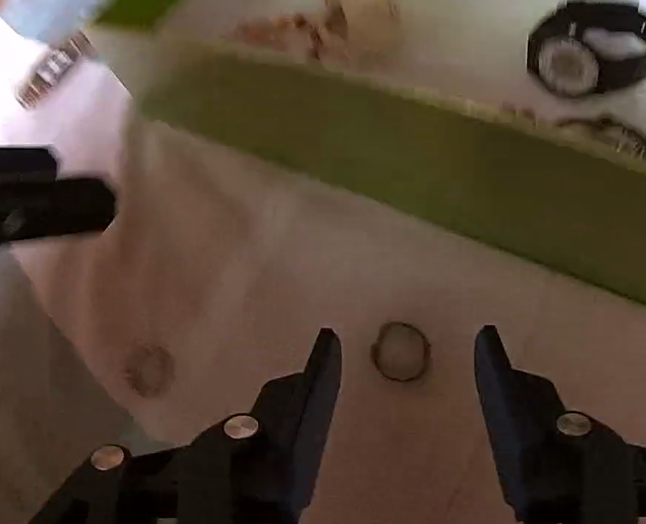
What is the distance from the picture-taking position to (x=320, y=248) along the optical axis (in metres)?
0.175

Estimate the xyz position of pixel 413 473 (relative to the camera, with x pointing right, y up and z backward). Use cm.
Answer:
(2.7, -7.0, -13.5)

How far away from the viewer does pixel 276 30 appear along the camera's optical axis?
231 mm

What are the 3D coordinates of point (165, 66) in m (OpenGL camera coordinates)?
(-0.066, 0.075, -0.163)

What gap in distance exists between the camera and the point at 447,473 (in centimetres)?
13.2

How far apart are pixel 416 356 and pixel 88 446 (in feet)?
0.484

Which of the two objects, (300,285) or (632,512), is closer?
(632,512)

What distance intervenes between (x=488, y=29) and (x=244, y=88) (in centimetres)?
13.3

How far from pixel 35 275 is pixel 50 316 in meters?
0.031

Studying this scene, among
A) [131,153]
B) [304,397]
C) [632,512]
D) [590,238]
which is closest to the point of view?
[632,512]

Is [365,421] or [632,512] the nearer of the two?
[632,512]

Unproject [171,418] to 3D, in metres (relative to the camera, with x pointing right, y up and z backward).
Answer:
(-0.062, -0.062, -0.166)

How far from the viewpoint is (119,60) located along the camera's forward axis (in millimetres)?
183

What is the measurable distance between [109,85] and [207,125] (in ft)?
0.413

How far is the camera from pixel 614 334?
0.429 ft

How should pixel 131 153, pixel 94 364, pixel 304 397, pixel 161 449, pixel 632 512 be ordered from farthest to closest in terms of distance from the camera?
pixel 131 153
pixel 94 364
pixel 161 449
pixel 304 397
pixel 632 512

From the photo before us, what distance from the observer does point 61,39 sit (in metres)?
0.326

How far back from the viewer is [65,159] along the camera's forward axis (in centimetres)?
24.8

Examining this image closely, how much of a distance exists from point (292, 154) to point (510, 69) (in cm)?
10.8

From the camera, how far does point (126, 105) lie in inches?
9.70

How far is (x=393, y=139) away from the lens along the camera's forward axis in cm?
12.6

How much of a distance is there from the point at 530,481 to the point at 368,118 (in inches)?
3.95

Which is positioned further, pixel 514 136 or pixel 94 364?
pixel 94 364
